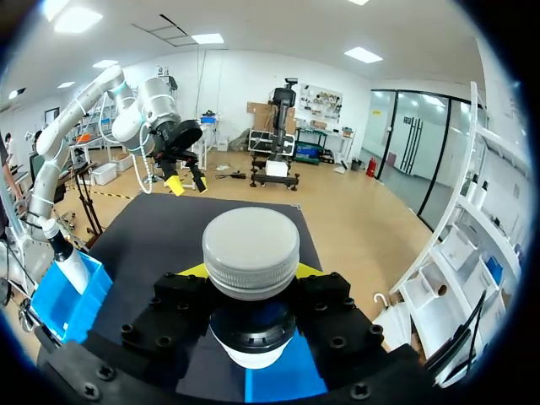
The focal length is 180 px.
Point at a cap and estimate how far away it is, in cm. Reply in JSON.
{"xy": [251, 251], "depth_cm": 7.0}
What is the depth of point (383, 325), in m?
0.802
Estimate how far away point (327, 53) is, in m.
2.739
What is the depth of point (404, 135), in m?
2.729
